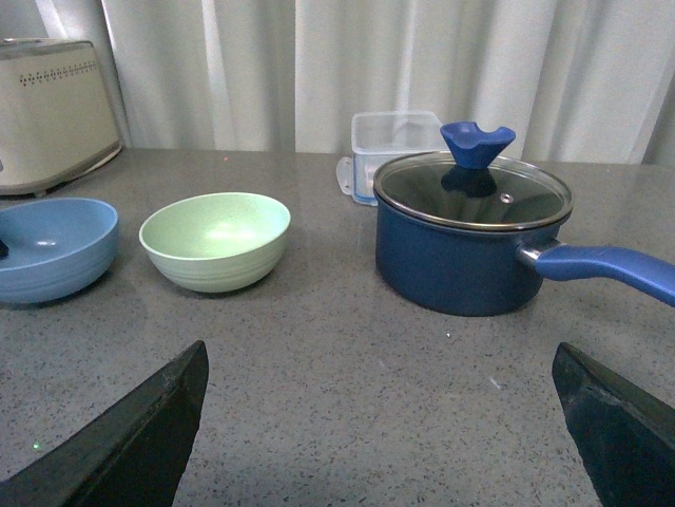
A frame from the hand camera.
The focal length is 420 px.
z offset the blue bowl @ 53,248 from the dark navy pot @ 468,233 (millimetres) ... 124
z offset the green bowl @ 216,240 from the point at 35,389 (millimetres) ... 141
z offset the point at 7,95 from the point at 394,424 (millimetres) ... 250
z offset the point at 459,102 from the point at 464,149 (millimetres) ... 354
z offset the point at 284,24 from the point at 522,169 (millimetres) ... 270
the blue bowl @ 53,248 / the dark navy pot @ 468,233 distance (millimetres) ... 402
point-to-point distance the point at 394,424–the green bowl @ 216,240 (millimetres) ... 261
